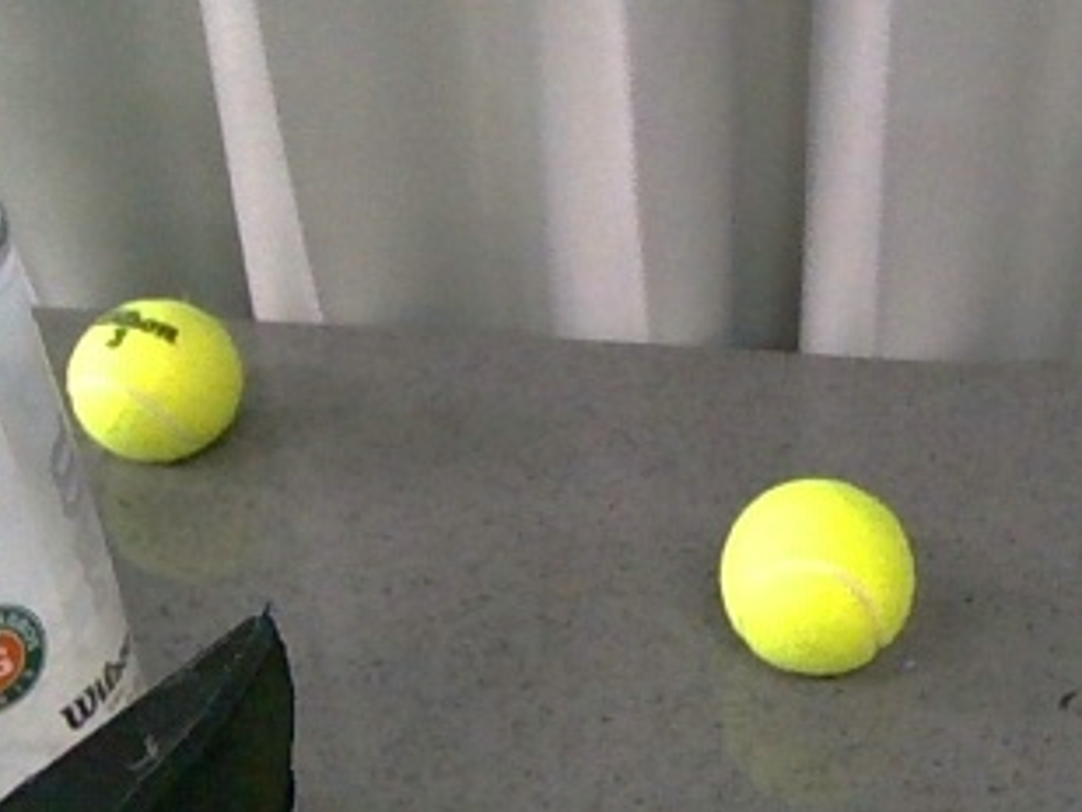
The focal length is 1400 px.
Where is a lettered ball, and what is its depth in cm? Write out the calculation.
Position in the image: (155, 372)
Edge pixels: (155, 299), (155, 460)
Size in the image = 460 - 299 = 161 px
Physical size: about 6.8 cm
Depth = focal length * physical size / size in the image = 1400 * 6.8 / 161 = 59.1 cm
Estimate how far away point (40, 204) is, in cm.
70.2
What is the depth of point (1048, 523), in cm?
57.5
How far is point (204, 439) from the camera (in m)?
0.60
